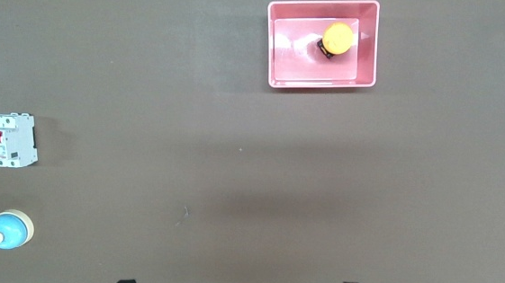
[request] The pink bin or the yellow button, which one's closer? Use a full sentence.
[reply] Of the yellow button and the pink bin, the shallower in depth is the yellow button.
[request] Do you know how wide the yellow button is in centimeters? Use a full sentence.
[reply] To grasp the yellow button, the gripper must open about 4.0 cm.
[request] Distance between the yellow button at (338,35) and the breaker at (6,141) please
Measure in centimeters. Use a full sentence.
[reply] The distance of the yellow button at (338,35) from the breaker at (6,141) is about 48.8 cm.
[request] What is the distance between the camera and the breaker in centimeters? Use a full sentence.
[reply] Looking through the camera, the breaker is about 49.7 cm away.
